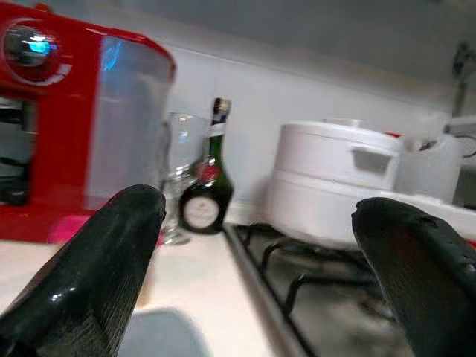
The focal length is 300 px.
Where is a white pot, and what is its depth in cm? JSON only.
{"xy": [344, 154], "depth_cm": 40.9}
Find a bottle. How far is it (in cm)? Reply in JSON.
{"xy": [204, 202], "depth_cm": 52.0}
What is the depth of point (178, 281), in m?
0.35
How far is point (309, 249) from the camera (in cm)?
46.9
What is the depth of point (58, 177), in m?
0.37
